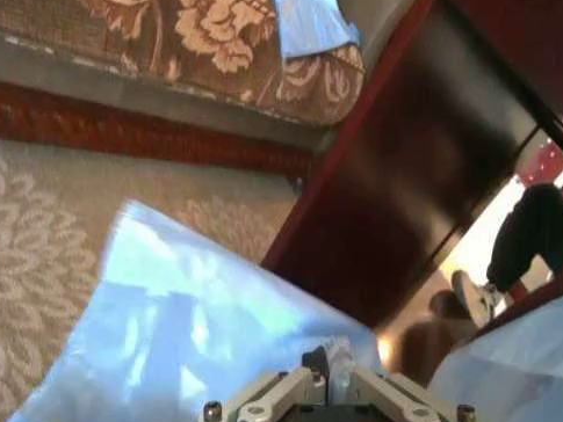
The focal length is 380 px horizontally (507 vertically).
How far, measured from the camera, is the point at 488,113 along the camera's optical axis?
36.84 inches

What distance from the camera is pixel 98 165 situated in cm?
92.0

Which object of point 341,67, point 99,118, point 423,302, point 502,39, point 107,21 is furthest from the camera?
point 423,302

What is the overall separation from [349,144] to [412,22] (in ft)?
0.57

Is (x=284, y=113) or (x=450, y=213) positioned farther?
(x=450, y=213)

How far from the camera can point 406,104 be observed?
687mm

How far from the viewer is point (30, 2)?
1.836 ft

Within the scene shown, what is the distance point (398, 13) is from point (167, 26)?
28.38 inches

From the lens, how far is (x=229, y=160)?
1070 mm

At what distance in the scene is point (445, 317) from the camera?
57.89 inches

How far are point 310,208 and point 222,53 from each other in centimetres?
29.8

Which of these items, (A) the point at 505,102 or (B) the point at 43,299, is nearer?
(B) the point at 43,299

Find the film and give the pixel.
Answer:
(163, 373)

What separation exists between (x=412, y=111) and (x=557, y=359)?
1.375 ft

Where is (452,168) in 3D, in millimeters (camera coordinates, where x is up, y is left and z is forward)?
(87, -469, 1011)

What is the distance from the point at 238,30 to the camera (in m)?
0.78

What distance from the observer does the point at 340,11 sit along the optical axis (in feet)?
3.96

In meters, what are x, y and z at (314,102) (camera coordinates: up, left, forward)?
(0.218, -0.089, 1.022)
